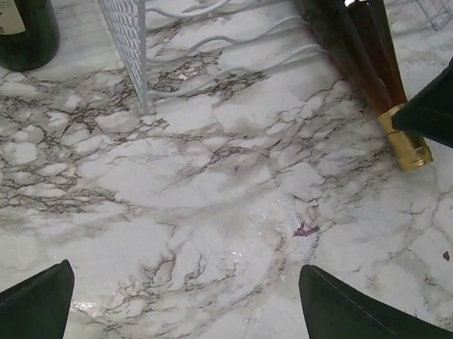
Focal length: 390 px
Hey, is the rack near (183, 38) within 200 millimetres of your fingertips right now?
no

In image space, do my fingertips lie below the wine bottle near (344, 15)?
yes

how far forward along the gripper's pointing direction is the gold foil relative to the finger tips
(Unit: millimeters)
208 millimetres

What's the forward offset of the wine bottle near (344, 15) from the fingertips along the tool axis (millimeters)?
313 millimetres

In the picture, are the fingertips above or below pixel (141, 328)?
above

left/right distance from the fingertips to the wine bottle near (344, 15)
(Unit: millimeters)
right 144 millimetres

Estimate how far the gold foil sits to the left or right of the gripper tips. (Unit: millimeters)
right 208 millimetres

